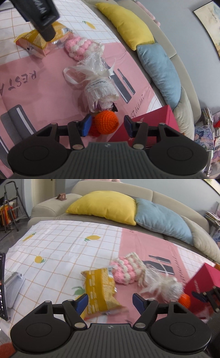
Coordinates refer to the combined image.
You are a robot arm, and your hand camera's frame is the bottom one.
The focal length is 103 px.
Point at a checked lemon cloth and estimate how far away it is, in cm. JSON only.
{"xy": [61, 245], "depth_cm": 33.5}
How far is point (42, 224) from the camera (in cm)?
44.4
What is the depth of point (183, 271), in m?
0.330
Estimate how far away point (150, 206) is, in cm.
53.1
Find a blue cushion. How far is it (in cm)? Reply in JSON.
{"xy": [162, 219], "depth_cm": 47.5}
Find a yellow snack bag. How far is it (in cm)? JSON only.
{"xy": [100, 290], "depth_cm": 18.9}
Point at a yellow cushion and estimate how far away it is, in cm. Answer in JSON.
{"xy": [106, 205], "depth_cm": 48.2}
